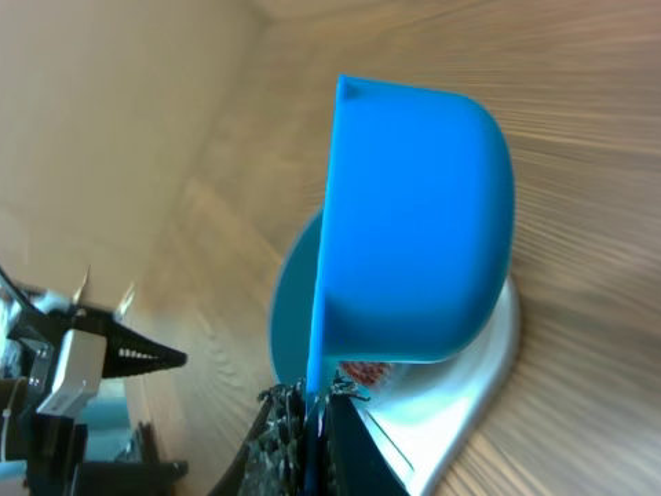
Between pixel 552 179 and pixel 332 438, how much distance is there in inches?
12.83

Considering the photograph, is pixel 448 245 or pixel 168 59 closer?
pixel 448 245

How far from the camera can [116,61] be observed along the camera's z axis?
87.0 centimetres

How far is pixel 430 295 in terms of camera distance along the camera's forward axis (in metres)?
0.10

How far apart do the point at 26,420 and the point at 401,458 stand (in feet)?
0.85

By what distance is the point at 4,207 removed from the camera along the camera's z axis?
88.1 centimetres

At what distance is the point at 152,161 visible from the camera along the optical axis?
0.98 metres

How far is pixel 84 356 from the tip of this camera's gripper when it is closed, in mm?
243

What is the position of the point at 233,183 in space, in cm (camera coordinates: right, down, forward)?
(-17.6, -11.6, 80.6)

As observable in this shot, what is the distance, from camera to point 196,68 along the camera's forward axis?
3.120ft

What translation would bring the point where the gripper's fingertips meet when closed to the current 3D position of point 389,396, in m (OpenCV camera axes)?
(0.045, 0.074, 0.235)

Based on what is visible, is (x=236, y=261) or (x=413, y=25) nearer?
(x=413, y=25)

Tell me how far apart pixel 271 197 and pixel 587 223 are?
456mm

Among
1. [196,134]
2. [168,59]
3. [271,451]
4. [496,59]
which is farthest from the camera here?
[196,134]

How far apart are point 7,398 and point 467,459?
31.9 cm

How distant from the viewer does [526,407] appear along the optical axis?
0.29m

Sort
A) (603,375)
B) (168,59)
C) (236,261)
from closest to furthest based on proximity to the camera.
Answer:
(603,375) → (236,261) → (168,59)

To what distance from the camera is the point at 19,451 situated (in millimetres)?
292

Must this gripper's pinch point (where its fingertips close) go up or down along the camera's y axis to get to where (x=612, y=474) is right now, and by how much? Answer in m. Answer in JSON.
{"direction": "down", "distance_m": 0.090}

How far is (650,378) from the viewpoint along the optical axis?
25.0cm

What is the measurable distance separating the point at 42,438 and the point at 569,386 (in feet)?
1.14

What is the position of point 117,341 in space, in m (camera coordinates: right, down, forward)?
(-0.176, 0.077, 0.364)

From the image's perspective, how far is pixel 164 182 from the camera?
1.01 meters

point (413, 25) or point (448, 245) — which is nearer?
point (448, 245)

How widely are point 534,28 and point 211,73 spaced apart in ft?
2.44

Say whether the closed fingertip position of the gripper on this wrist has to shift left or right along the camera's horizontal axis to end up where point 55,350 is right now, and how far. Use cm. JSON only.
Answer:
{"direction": "left", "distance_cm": 17.1}

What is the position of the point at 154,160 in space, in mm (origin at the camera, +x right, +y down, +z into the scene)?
(-392, -195, 986)
